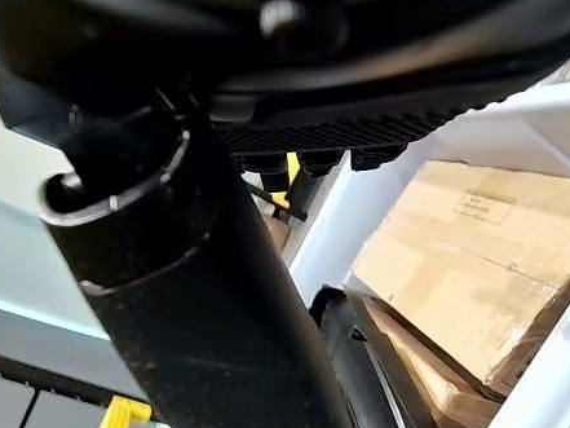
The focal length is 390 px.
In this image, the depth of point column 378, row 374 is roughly 34.0 centimeters.
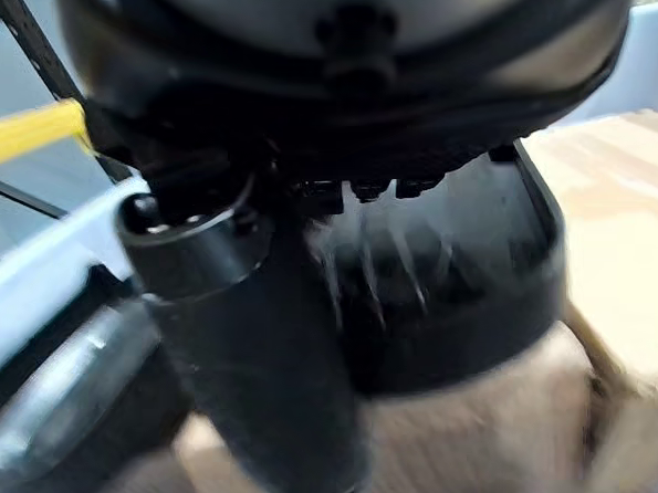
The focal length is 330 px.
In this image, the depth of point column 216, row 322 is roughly 5.6 centimeters.
